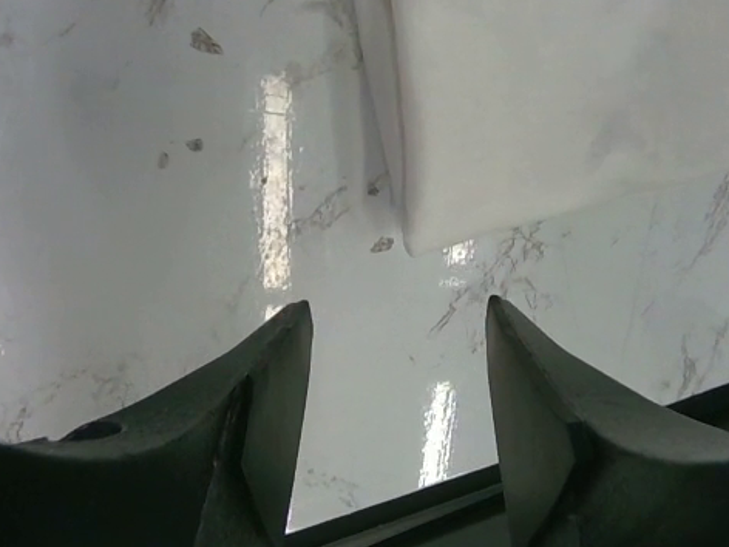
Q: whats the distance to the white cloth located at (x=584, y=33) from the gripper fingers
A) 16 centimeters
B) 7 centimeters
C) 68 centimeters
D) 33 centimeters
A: A
